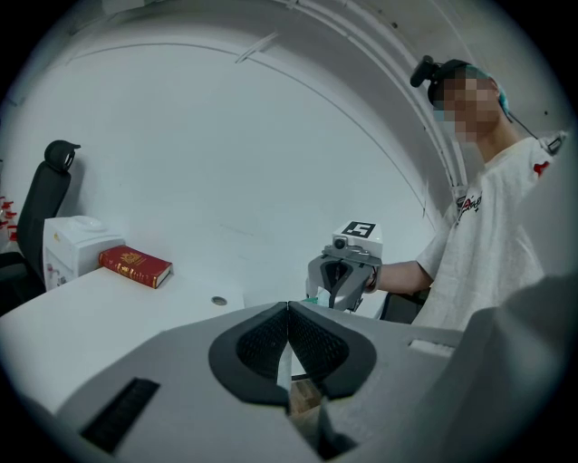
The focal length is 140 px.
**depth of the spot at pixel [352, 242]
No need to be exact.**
23 cm

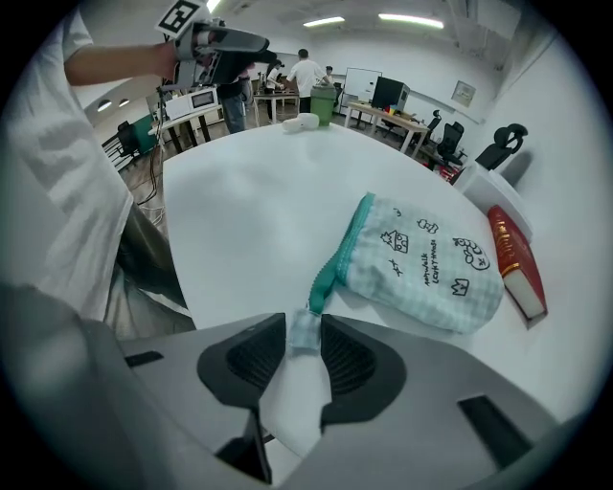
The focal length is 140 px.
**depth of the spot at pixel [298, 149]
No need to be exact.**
30 cm

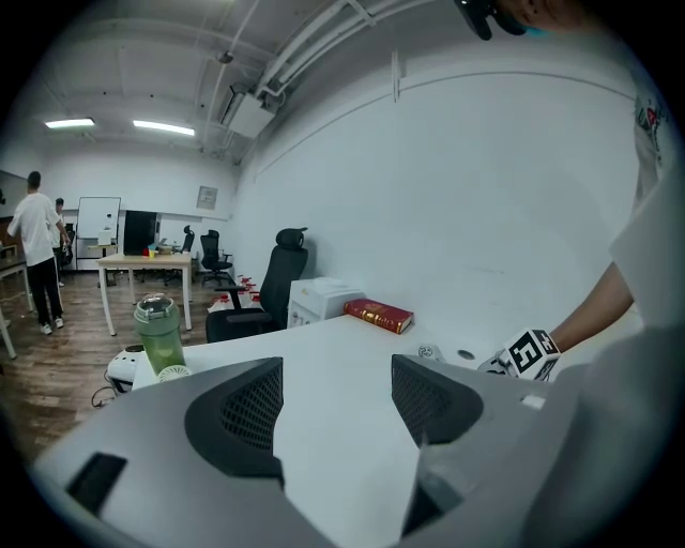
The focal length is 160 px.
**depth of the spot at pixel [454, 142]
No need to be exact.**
54 cm

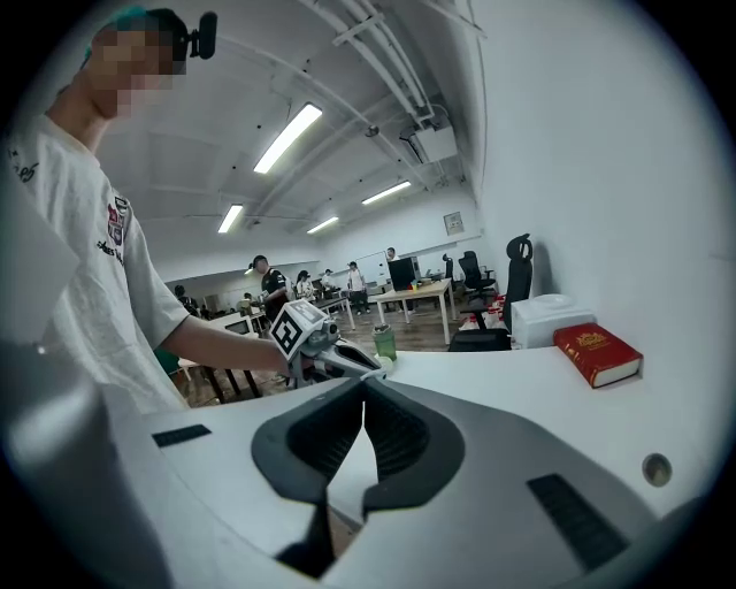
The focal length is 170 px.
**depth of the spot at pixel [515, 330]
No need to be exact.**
66 cm

